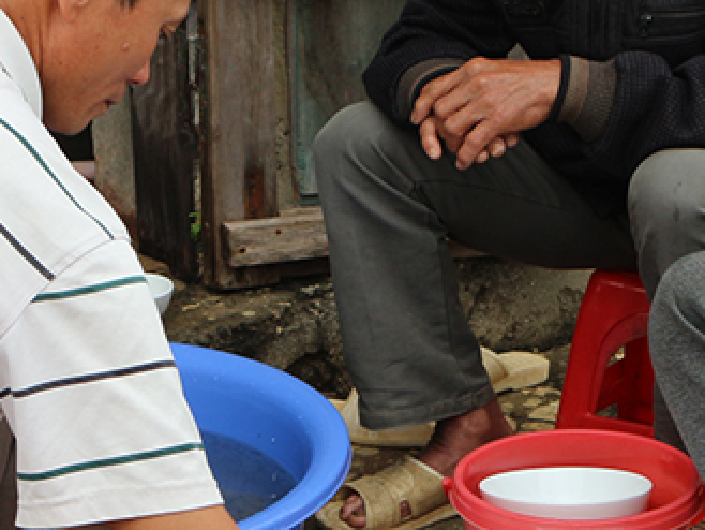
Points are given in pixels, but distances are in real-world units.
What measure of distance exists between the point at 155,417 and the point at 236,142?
205cm

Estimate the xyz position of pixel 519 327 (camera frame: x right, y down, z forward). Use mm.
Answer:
(398, 148, 3830)

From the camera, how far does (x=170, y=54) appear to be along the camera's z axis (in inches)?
138

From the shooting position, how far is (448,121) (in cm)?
280

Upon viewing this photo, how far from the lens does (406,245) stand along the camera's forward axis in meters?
2.97

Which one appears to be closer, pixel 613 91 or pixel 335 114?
pixel 613 91

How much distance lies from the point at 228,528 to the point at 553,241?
1.64 meters

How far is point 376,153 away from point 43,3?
1305 mm

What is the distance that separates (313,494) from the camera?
7.13 feet

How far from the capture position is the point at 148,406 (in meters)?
1.41

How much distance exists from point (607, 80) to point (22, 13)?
4.40ft

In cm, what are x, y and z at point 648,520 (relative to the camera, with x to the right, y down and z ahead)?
(40, 35, 218)

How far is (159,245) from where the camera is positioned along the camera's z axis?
12.3 feet

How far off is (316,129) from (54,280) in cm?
213

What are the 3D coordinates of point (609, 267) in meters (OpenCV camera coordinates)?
(0.48, 0.00, 3.01)

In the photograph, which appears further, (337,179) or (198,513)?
(337,179)

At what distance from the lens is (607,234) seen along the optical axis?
296cm

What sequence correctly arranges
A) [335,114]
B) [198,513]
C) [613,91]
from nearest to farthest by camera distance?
[198,513] < [613,91] < [335,114]

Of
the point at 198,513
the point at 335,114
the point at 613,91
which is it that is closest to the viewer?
the point at 198,513

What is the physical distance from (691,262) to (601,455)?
0.35 meters

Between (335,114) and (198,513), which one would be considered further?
(335,114)

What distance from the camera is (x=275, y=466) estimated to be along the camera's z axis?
2.62 metres

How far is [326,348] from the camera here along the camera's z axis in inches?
142
